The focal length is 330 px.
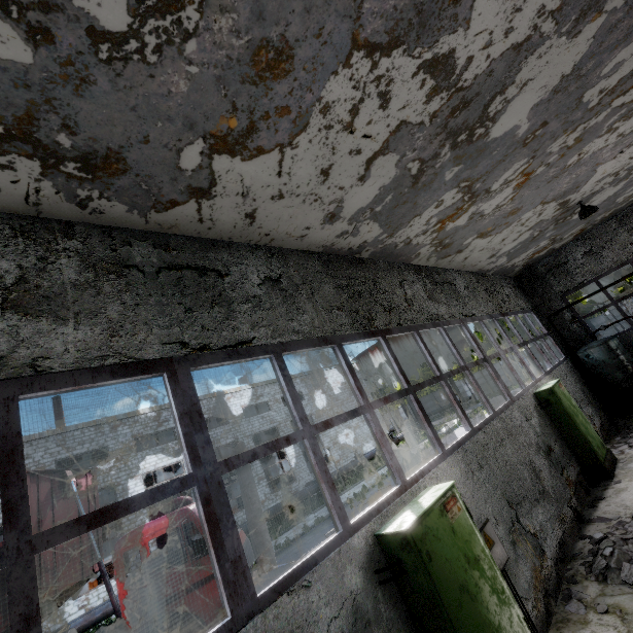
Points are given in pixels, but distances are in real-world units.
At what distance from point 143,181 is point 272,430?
1582 inches

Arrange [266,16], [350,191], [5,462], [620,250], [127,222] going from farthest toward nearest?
[620,250], [350,191], [127,222], [266,16], [5,462]

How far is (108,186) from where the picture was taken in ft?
11.6

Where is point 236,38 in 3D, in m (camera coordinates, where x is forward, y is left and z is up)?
(2.84, 0.69, 2.38)

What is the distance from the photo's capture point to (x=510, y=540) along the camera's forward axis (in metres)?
5.33

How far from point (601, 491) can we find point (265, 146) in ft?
34.5

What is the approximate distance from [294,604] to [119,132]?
4.68 metres

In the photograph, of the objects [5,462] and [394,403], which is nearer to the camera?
[5,462]

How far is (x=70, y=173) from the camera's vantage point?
10.7 ft

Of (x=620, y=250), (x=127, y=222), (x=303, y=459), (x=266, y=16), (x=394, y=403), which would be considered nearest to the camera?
(x=266, y=16)

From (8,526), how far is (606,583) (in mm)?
7785

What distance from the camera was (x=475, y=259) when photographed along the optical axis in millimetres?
11129

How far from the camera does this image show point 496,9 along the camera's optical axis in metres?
3.58

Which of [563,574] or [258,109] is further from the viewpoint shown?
[563,574]

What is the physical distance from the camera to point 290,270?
565cm

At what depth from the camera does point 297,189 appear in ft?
15.6

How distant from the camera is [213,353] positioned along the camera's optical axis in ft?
12.9

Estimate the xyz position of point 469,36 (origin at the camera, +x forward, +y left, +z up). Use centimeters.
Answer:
(373, -173, 315)

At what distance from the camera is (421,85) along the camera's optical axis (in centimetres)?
404

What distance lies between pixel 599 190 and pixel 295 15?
11.5 metres

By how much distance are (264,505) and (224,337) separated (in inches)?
1073

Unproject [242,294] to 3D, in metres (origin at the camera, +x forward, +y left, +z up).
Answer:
(4.67, 1.05, 0.30)

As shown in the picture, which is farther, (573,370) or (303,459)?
(303,459)
